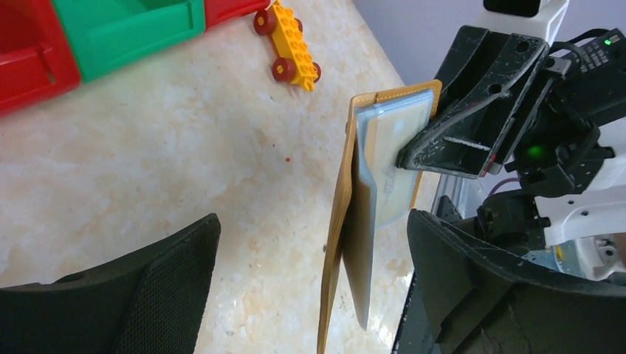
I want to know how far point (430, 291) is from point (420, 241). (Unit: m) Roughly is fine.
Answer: around 0.02 m
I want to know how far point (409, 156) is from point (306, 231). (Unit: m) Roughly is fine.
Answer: around 0.17 m
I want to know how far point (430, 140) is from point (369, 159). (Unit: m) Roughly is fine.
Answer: around 0.05 m
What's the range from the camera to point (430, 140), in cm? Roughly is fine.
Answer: around 20 cm
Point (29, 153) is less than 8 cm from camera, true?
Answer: no
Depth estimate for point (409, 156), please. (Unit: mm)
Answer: around 194 mm
